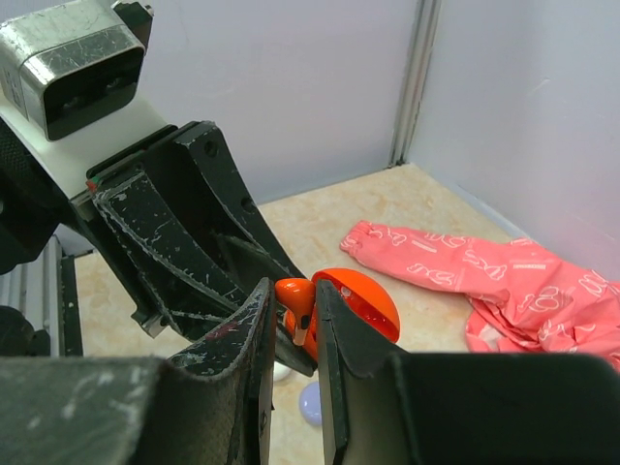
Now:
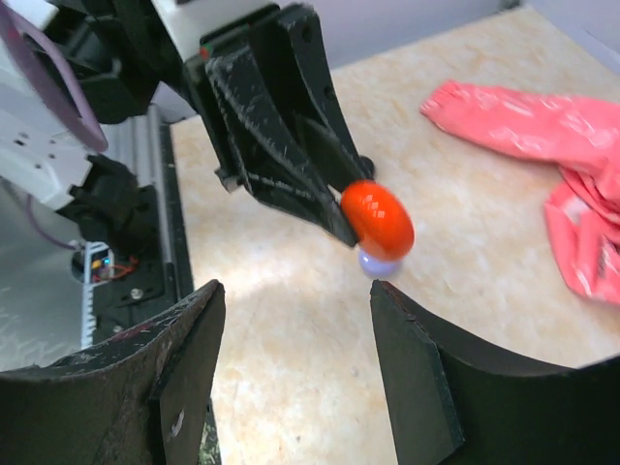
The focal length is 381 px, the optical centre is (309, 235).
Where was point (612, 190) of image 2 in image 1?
[517, 318]
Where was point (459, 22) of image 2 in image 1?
[360, 172]
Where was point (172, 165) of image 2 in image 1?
[73, 304]
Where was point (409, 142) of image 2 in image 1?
hidden
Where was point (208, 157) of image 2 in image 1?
[119, 295]
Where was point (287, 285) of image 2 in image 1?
hidden
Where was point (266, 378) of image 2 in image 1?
out of view
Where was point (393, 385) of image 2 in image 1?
on the gripper
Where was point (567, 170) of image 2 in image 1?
[476, 300]
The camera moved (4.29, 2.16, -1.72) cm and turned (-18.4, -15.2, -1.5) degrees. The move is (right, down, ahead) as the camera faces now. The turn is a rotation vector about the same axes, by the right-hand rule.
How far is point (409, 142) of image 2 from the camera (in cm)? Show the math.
Same point in image 1: hidden, so can't triangulate
Estimated depth ≈ 57.9 cm
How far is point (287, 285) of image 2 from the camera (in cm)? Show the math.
Same point in image 1: hidden, so can't triangulate
Estimated depth ≈ 49.0 cm
